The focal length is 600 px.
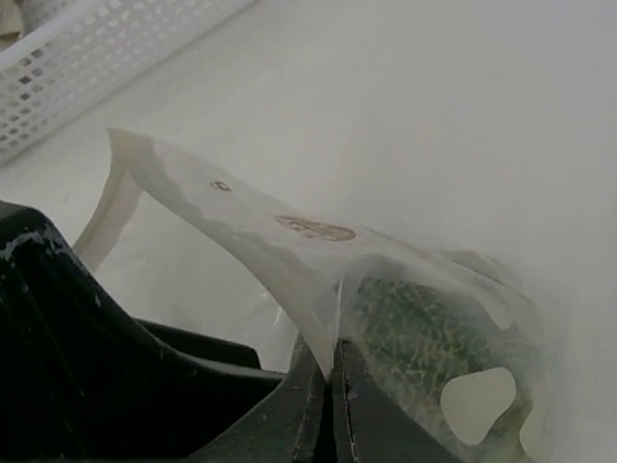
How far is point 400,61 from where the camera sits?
0.43 m

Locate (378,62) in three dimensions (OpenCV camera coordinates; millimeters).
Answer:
(52, -123, 440)

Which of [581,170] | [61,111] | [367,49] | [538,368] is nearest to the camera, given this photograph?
[538,368]

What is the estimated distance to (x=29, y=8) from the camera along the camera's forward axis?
22.09 inches

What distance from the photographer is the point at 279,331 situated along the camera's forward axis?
376 millimetres

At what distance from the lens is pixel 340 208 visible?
1.317 ft

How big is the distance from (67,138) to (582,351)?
419 millimetres

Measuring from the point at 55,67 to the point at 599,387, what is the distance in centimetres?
41.4

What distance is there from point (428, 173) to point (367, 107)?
72 millimetres

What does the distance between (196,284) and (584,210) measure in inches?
9.91

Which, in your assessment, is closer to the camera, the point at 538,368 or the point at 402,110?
the point at 538,368

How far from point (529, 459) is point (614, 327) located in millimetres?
88

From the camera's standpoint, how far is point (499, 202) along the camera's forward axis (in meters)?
0.37

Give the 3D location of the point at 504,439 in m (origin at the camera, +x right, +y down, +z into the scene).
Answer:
(0.104, 0.111, 0.304)

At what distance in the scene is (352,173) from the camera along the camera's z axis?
41.0cm

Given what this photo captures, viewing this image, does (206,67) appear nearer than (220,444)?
No

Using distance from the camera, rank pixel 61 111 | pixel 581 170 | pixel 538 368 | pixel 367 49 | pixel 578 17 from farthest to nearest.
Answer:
pixel 61 111
pixel 367 49
pixel 578 17
pixel 581 170
pixel 538 368

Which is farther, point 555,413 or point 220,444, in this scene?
point 555,413

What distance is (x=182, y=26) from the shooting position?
472mm

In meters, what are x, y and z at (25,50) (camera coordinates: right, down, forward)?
(-0.181, -0.115, 0.397)

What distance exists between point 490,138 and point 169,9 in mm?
250

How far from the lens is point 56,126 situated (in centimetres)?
50.3

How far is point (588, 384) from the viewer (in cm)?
31.1
